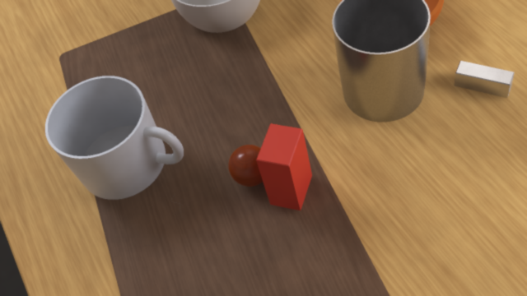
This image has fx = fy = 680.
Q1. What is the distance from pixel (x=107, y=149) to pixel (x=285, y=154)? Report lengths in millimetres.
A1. 224

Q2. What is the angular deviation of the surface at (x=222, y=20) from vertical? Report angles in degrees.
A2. 12

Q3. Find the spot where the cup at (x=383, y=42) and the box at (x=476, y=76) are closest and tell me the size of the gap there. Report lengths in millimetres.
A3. 28

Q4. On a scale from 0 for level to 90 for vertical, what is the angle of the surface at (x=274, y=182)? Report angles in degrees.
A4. 90

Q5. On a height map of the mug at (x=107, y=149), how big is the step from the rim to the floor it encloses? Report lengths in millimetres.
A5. 75

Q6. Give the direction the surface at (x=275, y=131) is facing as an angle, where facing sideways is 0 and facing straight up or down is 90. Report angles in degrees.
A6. 90

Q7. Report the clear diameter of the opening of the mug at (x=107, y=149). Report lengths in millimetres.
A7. 92

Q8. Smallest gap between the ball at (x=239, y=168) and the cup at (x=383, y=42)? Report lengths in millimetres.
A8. 101

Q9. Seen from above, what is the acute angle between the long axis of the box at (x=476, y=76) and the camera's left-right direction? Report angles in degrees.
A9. 25

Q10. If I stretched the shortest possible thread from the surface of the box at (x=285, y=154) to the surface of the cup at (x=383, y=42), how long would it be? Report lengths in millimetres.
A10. 80

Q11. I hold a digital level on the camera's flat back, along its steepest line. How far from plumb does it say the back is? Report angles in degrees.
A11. 54

